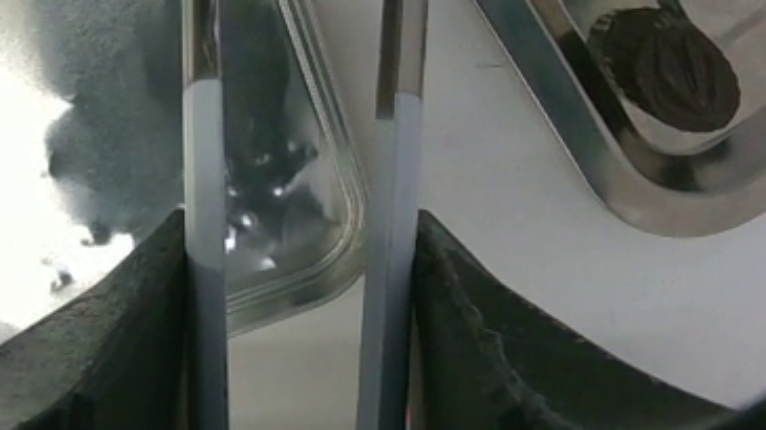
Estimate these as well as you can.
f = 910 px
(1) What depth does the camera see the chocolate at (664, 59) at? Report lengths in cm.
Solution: 21.5
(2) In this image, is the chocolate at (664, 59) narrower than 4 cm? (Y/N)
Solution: Y
